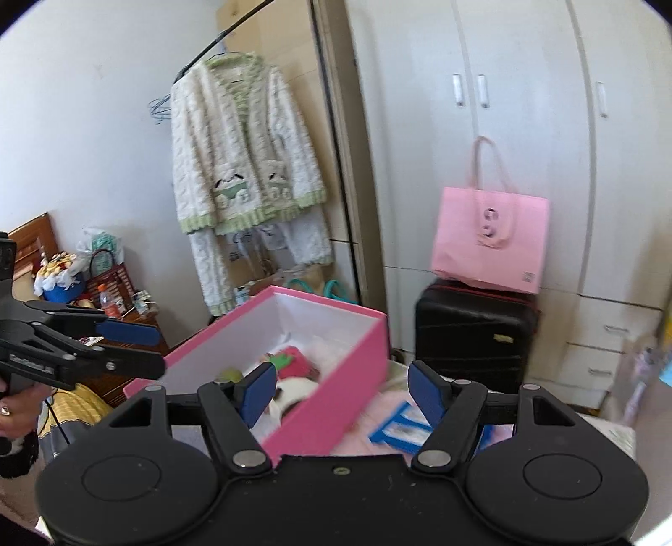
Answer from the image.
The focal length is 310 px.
the surface at (557, 171) z distance from camera:
666 mm
the surface at (591, 344) range from camera:
807 mm
the surface at (381, 198) camera depth:
1018 mm
far object the surface at (489, 220) vs the surface at (344, 103):
the surface at (344, 103)
the surface at (169, 284) camera range:
1442 mm
the surface at (332, 165) depth:
1171 mm
